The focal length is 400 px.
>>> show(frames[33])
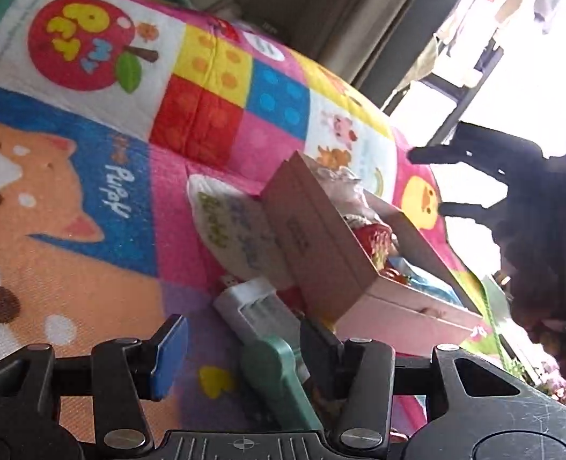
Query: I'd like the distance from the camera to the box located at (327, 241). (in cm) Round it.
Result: 33
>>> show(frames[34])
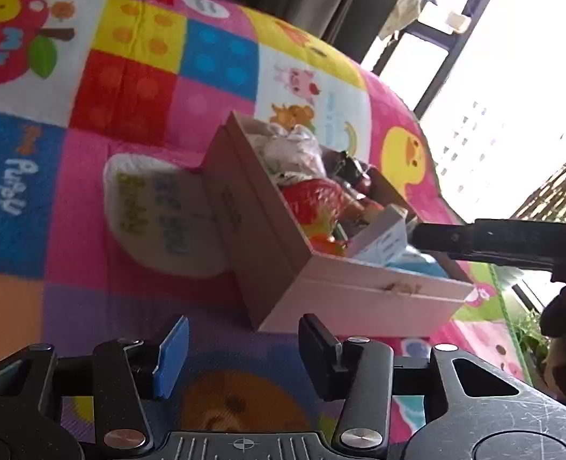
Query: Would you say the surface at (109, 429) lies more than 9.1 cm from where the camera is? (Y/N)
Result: N.
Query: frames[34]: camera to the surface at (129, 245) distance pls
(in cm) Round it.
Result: 25
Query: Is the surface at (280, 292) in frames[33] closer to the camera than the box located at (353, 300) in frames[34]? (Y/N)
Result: N.
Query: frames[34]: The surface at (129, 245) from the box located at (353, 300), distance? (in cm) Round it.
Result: 15
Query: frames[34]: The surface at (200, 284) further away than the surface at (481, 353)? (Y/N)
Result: N.
